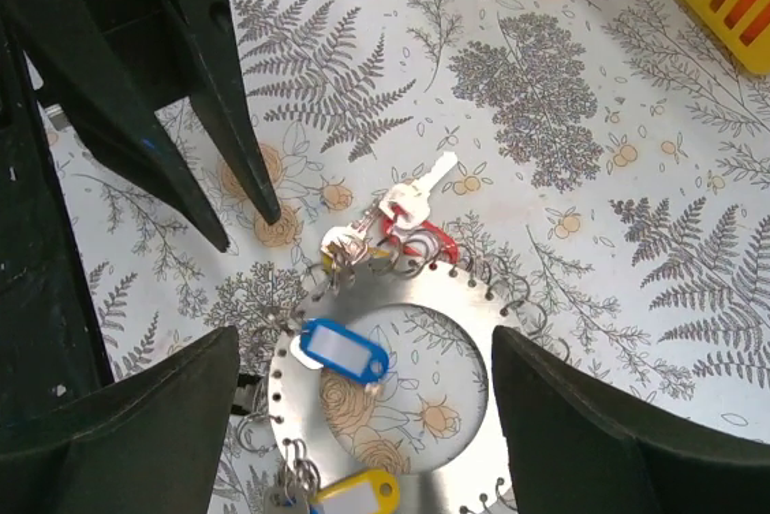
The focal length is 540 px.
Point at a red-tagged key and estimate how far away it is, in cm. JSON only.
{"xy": [447, 244], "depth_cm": 30.7}
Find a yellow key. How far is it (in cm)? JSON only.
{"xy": [362, 499], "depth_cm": 25.4}
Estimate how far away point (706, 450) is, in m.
0.067
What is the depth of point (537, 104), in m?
0.333
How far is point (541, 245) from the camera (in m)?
0.303
